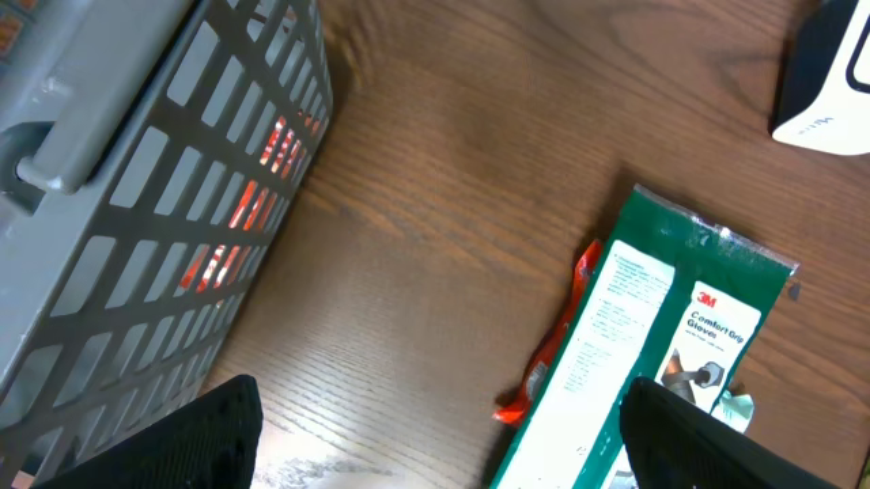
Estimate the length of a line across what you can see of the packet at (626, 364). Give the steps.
Physical span: about 12.4 cm
Opposite edges: (569, 337), (713, 407)
Apparent span = sqrt((713 - 569)^2 + (407 - 337)^2) = 160 px
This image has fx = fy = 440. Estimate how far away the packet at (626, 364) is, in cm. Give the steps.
Distance from the camera = focal length * physical span / apparent span = 440 * 12.4 / 160 = 34.1 cm
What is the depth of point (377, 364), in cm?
36.4
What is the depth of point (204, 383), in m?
0.355
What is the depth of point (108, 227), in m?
0.132
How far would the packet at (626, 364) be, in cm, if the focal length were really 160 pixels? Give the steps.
Distance from the camera = focal length * physical span / apparent span = 160 * 12.4 / 160 = 12.4 cm
